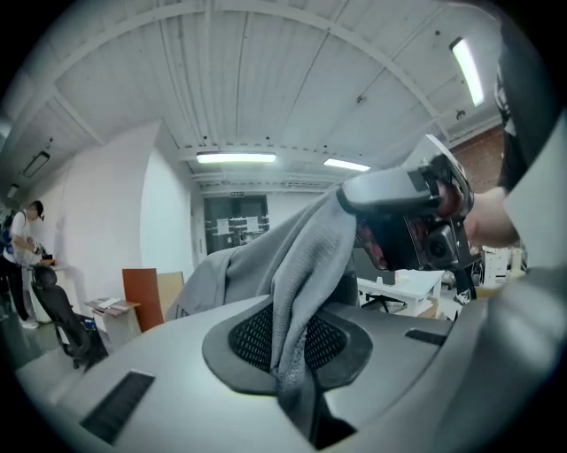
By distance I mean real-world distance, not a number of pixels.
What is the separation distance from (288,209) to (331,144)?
2368mm

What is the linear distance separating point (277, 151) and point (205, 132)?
1.302 metres

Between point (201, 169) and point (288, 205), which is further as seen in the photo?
point (288, 205)

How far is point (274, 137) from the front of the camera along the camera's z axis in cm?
206.0

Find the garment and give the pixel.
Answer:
(301, 257)

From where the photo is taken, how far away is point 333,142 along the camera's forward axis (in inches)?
89.17

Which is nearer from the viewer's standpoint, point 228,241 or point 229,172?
point 229,172

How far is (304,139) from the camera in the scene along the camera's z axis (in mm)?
2169

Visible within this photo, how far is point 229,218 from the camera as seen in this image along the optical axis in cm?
382.1

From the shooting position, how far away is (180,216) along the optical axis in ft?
6.479

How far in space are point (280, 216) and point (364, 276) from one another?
3452 millimetres

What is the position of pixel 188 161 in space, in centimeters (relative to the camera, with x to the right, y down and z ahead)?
(-188.8, -133.3, 220.1)

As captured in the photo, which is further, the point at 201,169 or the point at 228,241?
the point at 228,241

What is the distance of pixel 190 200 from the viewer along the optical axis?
2802mm

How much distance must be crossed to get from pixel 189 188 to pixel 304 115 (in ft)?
8.419

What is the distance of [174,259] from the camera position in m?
1.629

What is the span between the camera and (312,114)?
161.2 centimetres

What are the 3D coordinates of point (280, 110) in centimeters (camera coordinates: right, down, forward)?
(-2.8, -164.0, 150.7)
